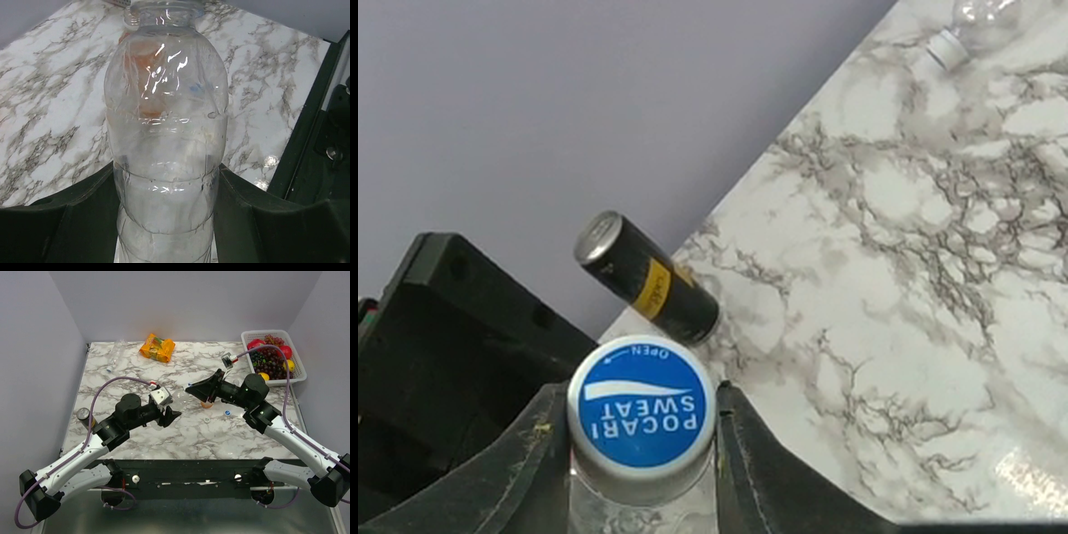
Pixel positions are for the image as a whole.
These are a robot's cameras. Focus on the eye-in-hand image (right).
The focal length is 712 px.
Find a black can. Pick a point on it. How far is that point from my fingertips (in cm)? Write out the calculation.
Where the fingertips would meet: at (646, 406), depth ~ 14.9 cm
Black can: at (648, 277), depth ~ 60.5 cm
Forward = object depth - fingertip depth = 60.5 - 14.9 = 45.6 cm
Right of the fingertips ~ -1.7 cm
Down from the fingertips ~ -4.8 cm
Total distance = sqrt(forward**2 + right**2 + down**2) = sqrt(45.6**2 + (-1.7)**2 + (-4.8)**2) = 45.9 cm
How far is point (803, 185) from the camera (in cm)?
69.4
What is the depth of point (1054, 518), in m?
0.393
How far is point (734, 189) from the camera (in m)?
0.766
